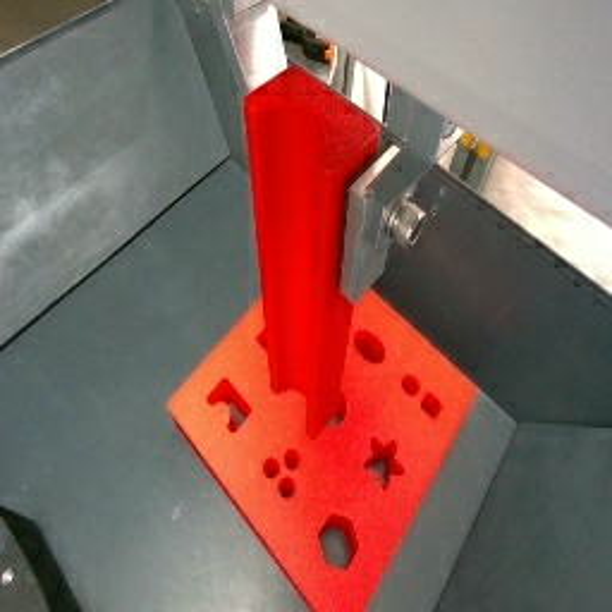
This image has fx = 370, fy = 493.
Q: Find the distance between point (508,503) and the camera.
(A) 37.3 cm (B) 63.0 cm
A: A
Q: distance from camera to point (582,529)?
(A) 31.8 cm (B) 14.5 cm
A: A
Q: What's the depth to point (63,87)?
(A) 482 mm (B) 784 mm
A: A
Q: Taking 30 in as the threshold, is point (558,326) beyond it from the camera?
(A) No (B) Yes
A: A
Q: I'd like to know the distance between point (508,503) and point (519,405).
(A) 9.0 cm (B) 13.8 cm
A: A
